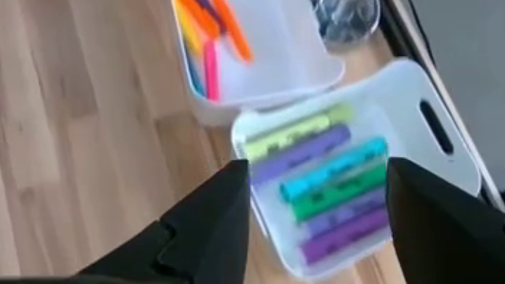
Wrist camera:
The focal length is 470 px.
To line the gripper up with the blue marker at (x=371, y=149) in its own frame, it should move 0.079 meters to the right and 0.151 meters down.
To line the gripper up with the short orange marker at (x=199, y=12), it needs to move 0.094 meters to the left.
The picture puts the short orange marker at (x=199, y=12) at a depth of 0.482 meters.
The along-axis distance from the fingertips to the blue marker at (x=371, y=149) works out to 0.312 meters.
